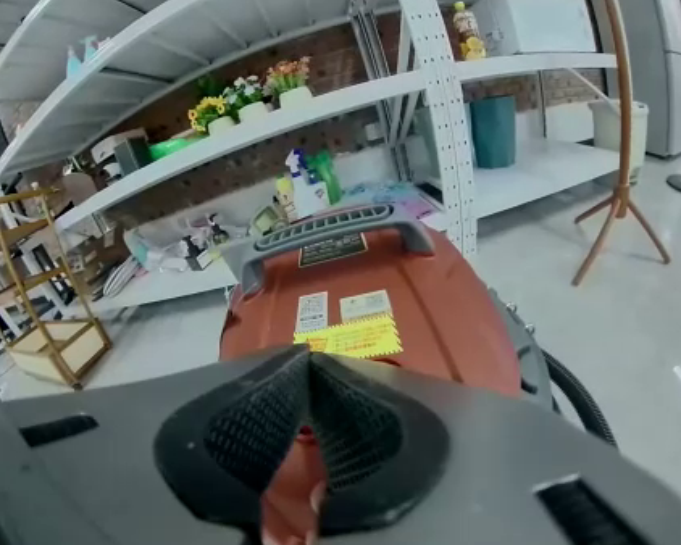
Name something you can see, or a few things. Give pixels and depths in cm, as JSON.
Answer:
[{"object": "yellow label", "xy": [352, 337], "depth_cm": 14.8}, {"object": "grey handle", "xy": [323, 226], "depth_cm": 16.6}, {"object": "vacuum cleaner", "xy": [433, 305], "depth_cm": 14.9}]

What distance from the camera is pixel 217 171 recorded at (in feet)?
3.908

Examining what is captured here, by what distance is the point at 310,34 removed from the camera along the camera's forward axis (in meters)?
0.840

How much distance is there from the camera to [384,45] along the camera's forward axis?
88.2 cm

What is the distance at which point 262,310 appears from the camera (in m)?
0.179

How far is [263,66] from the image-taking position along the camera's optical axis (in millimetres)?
902

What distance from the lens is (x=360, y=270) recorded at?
0.187 metres

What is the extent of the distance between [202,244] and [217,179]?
1.776 ft

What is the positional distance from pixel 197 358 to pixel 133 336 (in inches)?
19.76

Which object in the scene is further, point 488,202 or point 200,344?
point 200,344

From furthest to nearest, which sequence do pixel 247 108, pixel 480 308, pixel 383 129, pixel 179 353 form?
pixel 383 129
pixel 179 353
pixel 247 108
pixel 480 308

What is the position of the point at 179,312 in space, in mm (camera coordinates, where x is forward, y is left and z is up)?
(1014, 741, -206)

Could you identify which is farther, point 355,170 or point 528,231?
point 355,170

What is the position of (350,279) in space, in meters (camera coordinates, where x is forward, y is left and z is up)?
(0.182, -0.008, -0.005)

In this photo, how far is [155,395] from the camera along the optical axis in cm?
5.7

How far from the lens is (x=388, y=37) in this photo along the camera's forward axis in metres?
0.859

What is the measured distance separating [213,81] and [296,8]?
1.447 feet

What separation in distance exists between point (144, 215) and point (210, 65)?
1042 mm
